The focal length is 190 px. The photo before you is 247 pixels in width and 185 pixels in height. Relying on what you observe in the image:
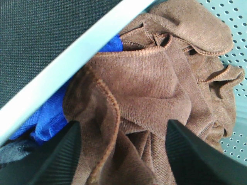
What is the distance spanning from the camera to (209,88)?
9.88 inches

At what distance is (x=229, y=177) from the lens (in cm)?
6.3

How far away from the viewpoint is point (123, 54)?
16.5 cm

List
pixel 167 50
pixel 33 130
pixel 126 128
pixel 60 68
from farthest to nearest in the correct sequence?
pixel 167 50, pixel 33 130, pixel 126 128, pixel 60 68

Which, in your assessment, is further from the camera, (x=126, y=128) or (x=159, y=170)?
(x=159, y=170)

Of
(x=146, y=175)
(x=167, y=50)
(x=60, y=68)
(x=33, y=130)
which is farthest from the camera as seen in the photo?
(x=167, y=50)

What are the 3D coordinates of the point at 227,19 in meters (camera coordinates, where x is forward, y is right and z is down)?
(0.211, 0.115, -0.071)

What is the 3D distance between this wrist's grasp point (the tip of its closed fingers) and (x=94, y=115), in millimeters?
29

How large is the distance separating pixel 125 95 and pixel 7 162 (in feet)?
0.389

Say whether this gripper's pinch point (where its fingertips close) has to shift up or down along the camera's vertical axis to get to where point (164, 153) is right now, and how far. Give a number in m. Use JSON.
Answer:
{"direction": "down", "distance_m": 0.037}

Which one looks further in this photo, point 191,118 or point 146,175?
point 191,118

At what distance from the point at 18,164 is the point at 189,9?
0.197 meters

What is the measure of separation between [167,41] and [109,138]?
0.138 meters

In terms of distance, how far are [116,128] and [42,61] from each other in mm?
159

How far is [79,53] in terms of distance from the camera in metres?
0.093

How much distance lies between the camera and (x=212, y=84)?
0.264 meters

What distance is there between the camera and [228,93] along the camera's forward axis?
0.264 metres

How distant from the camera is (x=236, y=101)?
0.289 m

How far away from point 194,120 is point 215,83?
0.268 feet

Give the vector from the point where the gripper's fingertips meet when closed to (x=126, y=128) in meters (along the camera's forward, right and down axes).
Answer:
(0.036, 0.003, 0.004)

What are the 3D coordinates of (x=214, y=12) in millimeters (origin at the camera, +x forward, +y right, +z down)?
(212, 102, -80)

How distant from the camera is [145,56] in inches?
6.49

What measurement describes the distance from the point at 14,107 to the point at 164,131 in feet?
0.395

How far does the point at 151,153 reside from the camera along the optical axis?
0.190 meters

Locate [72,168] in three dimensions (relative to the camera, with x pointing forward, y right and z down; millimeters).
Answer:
(103, -27, 45)

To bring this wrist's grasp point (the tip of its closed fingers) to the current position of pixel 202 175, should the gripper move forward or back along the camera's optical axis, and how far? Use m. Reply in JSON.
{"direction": "back", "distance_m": 0.048}
